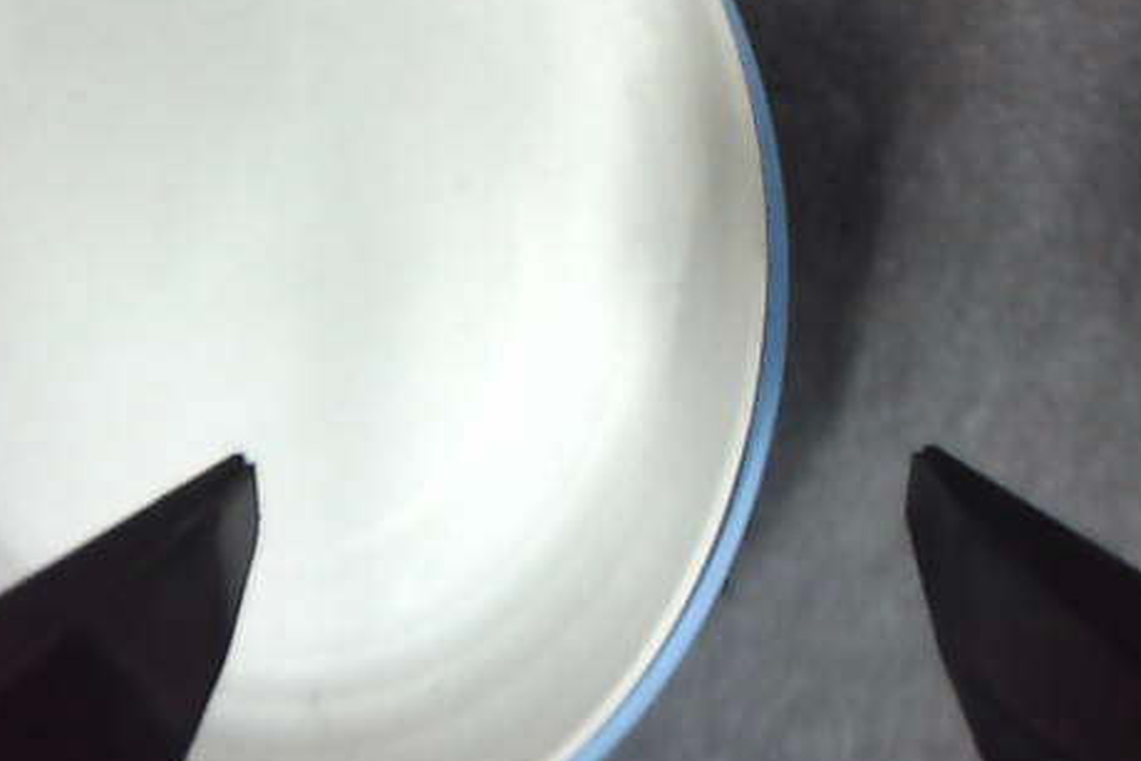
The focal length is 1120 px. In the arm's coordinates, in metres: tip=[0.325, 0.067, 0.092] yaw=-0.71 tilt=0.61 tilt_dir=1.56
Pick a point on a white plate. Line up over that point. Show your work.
White plate: pixel (269, 87)
Where the gripper would land: (714, 444)
Error right in the picture: about -0.092 m
Error up in the picture: about 0.062 m
Picture right, in the arm's axes = (cos(yaw), sin(yaw)) = (cos(-0.71), sin(-0.71)) = (0.758, -0.652)
Picture up, in the arm's axes = (-sin(yaw), cos(yaw)) = (0.652, 0.758)
Move = error right * picture right + error up * picture up = -0.092 * (0.758, -0.652) + 0.062 * (0.652, 0.758) = (-0.029, 0.107) m
Goal = tip + move = (0.325, 0.067) + (-0.029, 0.107) = (0.296, 0.174) m
Distance to move = sqrt((-0.029)^2 + 0.107^2) = 0.111 m
Lined up to begin with (within 0.02 m)? 0.111 >= 0.02, so no
